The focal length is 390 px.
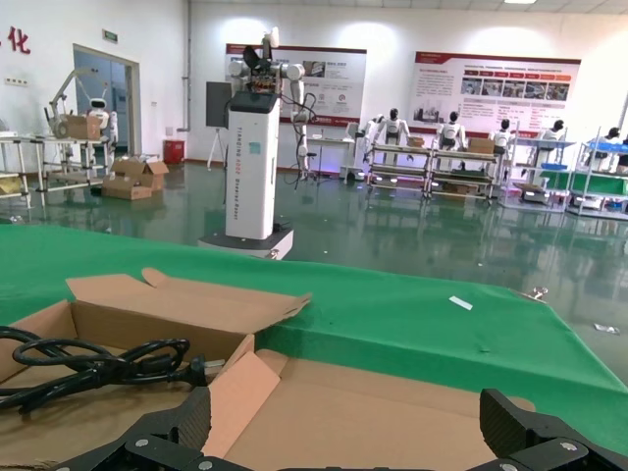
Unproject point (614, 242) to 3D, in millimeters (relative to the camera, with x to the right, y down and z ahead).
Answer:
(3306, 56, 4206)

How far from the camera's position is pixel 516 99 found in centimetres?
602.0

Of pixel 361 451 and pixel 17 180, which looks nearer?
pixel 361 451

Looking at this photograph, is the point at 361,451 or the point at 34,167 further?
the point at 34,167

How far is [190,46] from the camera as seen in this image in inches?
263.94

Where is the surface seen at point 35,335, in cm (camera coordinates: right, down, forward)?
(-30.0, 10.4, 40.7)

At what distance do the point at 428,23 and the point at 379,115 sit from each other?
1.570 metres

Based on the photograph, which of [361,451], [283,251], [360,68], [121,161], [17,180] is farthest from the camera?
[360,68]

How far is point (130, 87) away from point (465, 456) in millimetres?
6958

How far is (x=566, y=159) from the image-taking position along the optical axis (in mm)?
5599

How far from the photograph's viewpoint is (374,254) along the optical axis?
11.090 feet

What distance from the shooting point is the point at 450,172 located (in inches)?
229.12

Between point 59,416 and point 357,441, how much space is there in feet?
0.933

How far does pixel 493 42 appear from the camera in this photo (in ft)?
19.287

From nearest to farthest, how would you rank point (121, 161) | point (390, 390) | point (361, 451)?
point (361, 451) < point (390, 390) < point (121, 161)

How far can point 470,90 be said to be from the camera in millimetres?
6106

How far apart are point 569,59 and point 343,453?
23.717ft

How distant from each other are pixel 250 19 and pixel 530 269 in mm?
5802

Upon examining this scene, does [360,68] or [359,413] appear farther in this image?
[360,68]

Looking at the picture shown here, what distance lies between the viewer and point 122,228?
3.616m

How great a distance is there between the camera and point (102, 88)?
561.7 cm

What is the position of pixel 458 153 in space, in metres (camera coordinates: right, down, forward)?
(2.094, -1.238, 5.630)

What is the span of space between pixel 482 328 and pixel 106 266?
2.205ft
